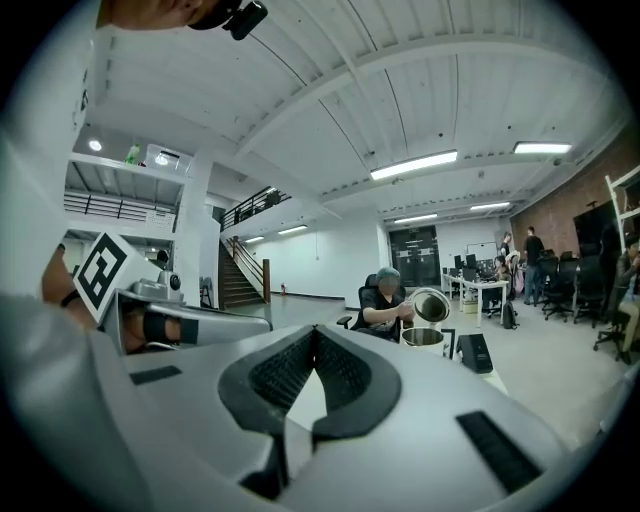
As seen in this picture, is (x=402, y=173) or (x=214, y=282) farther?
(x=214, y=282)

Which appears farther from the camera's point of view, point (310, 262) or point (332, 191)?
point (310, 262)

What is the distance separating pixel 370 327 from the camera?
1.212 meters

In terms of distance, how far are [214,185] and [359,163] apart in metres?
6.187

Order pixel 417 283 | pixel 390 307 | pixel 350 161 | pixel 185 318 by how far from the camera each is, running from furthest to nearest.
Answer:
pixel 417 283
pixel 350 161
pixel 390 307
pixel 185 318

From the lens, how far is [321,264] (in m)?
4.657

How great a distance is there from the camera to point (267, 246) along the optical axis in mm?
5995

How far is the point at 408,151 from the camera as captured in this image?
182.2 centimetres

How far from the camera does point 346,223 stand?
428.5 cm

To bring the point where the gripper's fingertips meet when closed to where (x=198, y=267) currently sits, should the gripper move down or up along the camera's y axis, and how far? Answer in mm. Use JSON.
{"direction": "down", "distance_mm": 95}

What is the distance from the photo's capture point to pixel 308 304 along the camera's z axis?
393.9 centimetres

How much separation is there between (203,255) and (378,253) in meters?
4.466

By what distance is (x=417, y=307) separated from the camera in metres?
0.428

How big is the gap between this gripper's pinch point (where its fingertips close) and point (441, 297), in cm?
43.9

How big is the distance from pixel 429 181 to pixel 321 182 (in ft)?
7.547

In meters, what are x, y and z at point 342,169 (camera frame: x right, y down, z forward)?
(0.413, -1.439, 2.405)

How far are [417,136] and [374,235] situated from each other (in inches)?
101.75

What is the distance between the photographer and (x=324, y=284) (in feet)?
14.934

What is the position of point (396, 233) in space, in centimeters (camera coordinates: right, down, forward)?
(279.9, -67.5, 504.0)

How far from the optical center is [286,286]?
5.353 metres

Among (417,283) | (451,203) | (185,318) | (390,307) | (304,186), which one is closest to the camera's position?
(185,318)

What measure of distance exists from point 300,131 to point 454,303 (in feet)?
16.550

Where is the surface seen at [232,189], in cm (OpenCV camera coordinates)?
(-361.7, -263.5, 554.8)

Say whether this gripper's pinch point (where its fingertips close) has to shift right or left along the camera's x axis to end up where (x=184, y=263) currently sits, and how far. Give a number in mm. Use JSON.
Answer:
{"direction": "left", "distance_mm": 1225}

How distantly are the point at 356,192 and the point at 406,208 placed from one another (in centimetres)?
216.9

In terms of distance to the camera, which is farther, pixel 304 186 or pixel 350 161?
pixel 304 186

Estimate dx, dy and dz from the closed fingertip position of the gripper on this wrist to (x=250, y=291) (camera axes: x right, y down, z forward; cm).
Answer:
(-199.0, 109.9, 400.4)
